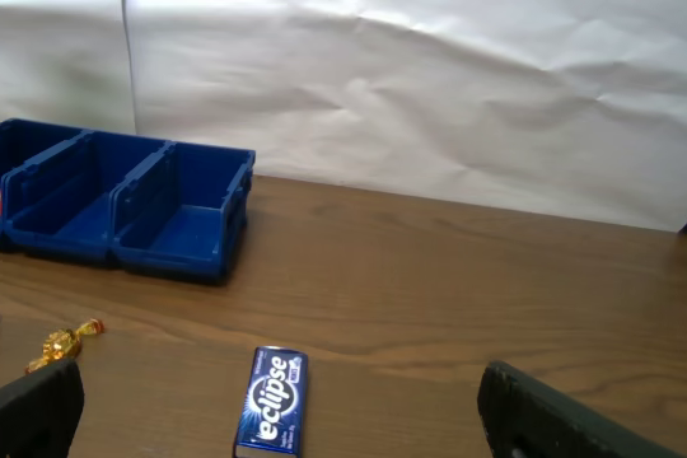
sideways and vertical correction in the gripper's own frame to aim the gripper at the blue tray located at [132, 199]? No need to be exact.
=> left: 6 in, down: 3 in
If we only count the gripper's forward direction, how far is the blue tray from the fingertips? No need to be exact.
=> 11 in
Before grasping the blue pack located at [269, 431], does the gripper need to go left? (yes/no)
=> yes
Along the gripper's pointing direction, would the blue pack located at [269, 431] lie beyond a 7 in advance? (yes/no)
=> no
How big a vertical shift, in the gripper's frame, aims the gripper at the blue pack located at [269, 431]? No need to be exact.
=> down: 6 in
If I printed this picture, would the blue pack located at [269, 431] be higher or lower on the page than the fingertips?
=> lower
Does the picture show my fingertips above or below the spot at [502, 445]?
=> above
